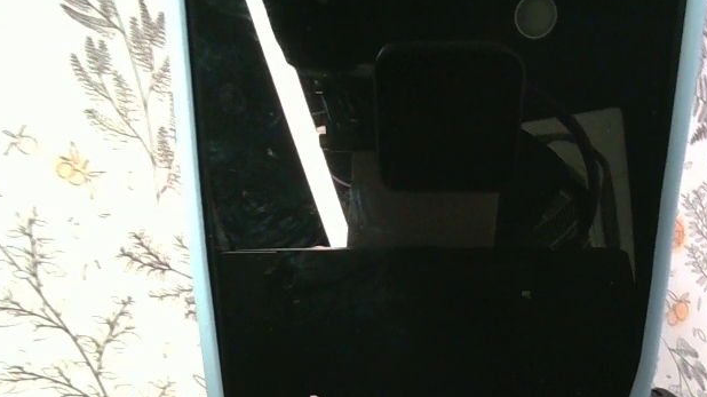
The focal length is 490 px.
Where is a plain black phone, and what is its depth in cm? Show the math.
Pixel: (447, 82)
Opposite edges: (449, 42), (449, 191)
Apparent span = 191 - 42 = 149 px
Real span ≈ 2.1 cm
Depth = focal length × real span / apparent span = 490 × 2.1 / 149 = 6.9 cm
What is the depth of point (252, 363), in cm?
7.9
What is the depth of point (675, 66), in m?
0.07
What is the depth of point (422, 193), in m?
0.07
